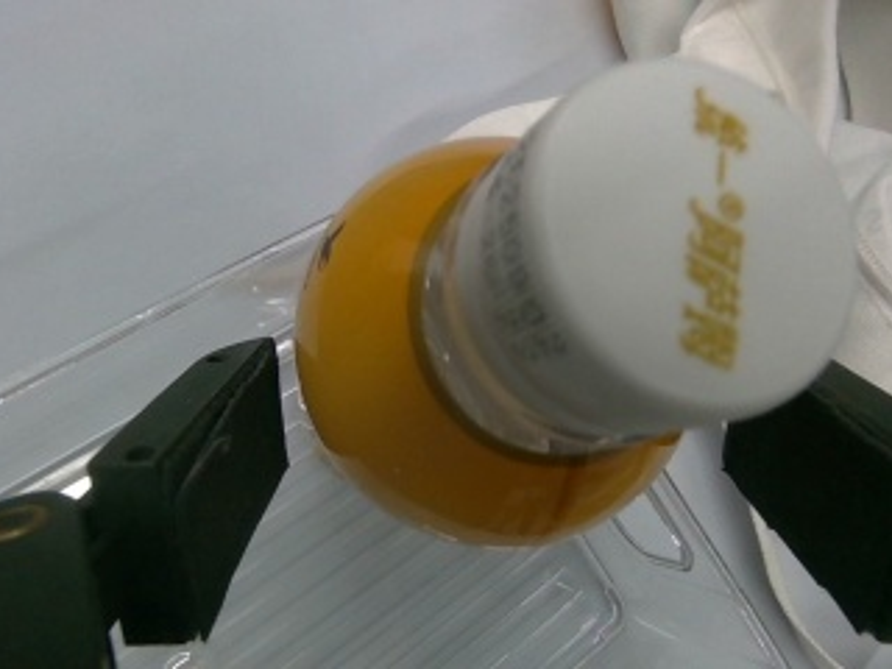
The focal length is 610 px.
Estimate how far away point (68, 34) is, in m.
0.210
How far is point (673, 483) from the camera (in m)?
0.236
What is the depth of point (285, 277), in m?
0.214
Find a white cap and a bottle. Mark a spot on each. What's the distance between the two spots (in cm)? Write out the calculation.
White cap: pixel (656, 257), depth ≈ 4.6 cm
Bottle: pixel (578, 285), depth ≈ 4.5 cm
Difference across the image ≈ 0.7 cm
Depth difference = 4.6 − 4.5 = 0.1 cm
Total distance = √(difference across the image² + depth difference²) = √(0.7² + 0.1²) = 0.7 cm
